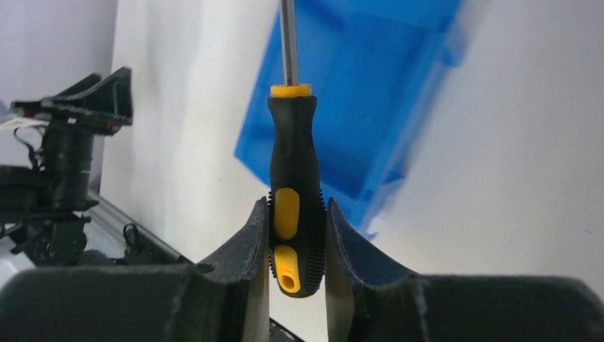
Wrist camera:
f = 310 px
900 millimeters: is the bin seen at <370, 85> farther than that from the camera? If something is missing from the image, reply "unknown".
Nope
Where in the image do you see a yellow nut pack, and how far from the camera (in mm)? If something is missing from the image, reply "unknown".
unknown
